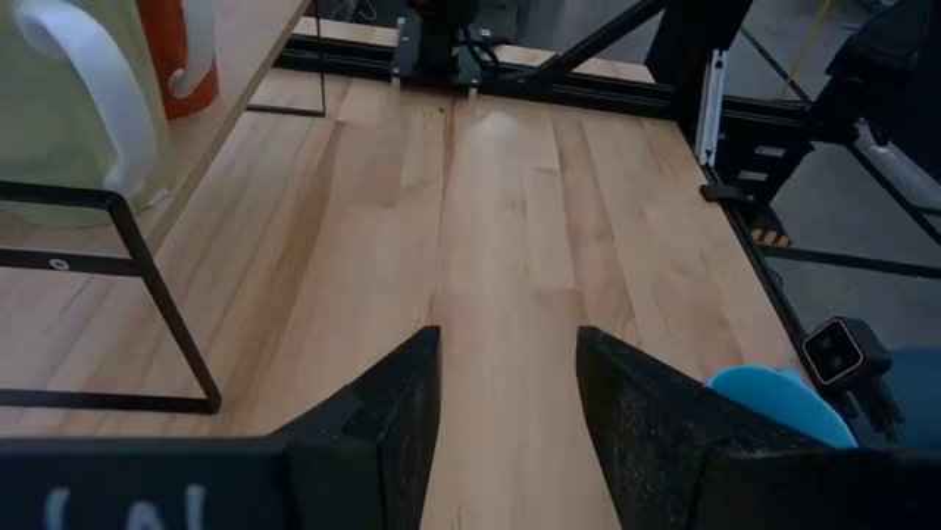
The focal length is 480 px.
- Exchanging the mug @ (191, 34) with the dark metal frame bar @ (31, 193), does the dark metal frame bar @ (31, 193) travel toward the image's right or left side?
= right
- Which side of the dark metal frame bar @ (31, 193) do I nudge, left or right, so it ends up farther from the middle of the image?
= right
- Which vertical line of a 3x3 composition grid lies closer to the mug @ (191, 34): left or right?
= left
